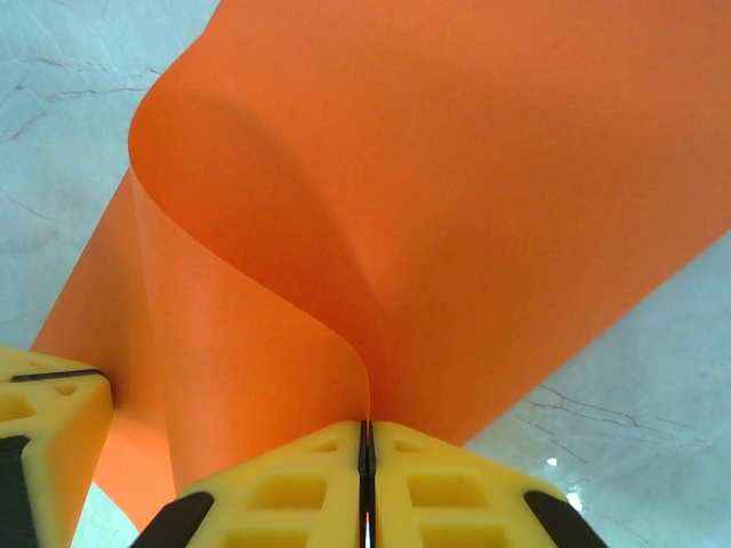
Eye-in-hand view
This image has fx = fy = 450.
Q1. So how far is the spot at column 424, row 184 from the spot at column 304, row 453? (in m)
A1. About 0.053 m, straight-line.

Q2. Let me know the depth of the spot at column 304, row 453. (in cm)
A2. 7.5 cm.

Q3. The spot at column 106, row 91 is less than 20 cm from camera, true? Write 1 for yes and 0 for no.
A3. 1

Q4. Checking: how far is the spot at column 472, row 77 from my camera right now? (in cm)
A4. The depth is 7.9 cm.

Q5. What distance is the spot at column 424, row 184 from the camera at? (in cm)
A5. About 8.5 cm.

